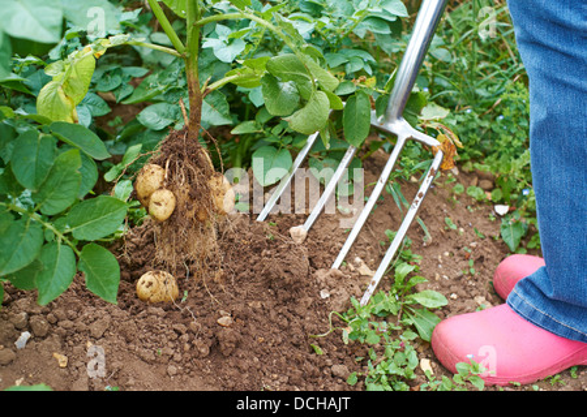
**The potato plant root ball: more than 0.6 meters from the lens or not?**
Yes

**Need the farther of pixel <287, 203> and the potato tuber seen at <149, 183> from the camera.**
Pixel <287, 203> is the more distant one.

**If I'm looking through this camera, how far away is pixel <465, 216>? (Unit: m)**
About 1.46 meters from the camera.

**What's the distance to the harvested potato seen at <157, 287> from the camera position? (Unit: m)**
Depth: 1.13 meters.

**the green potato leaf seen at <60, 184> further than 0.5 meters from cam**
Yes

